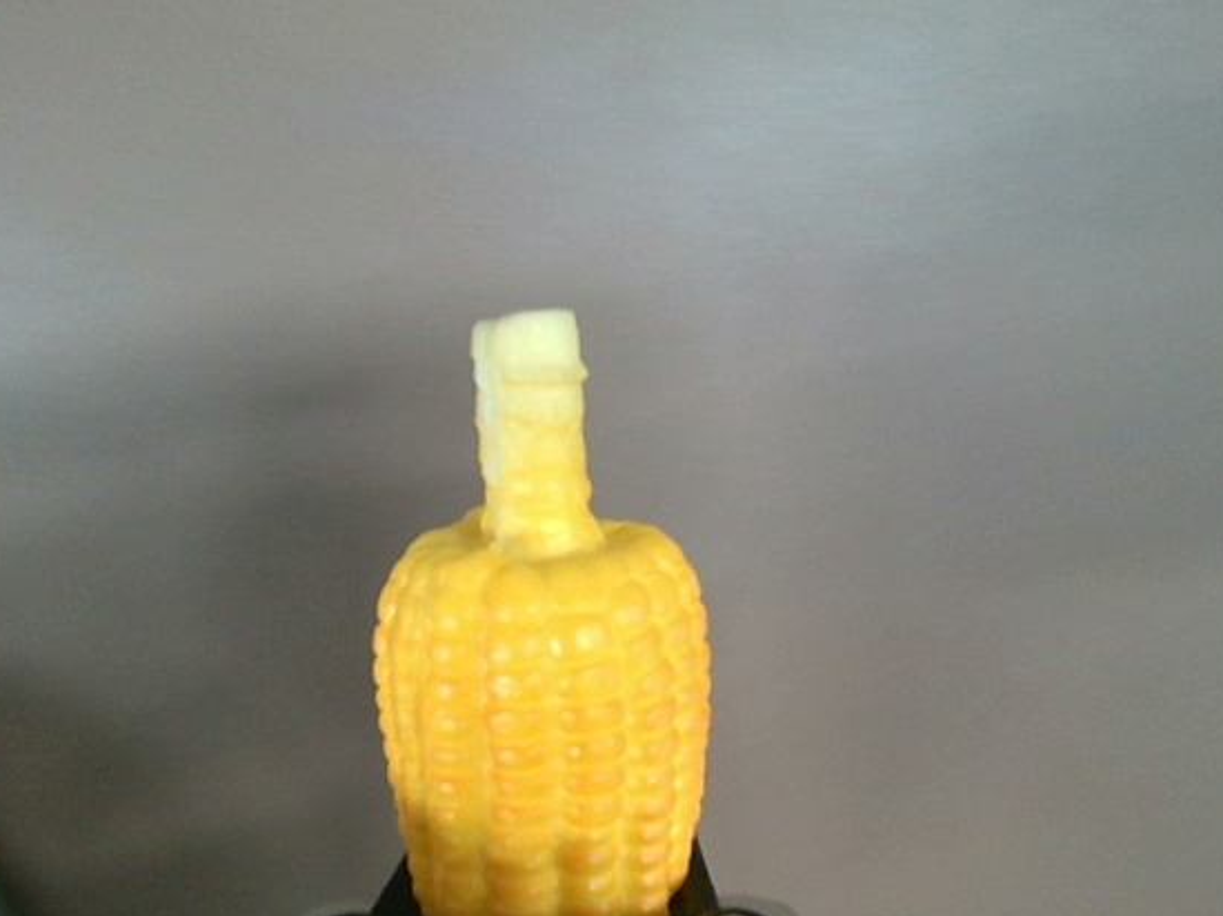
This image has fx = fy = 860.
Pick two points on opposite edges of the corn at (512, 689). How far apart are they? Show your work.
True span ~ 4.5 cm
Edges: (376, 689), (708, 689)
Span in pixels = 708 - 376 = 332 px
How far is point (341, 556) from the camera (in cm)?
28.3
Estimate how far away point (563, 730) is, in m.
0.105
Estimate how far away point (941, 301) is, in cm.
26.6
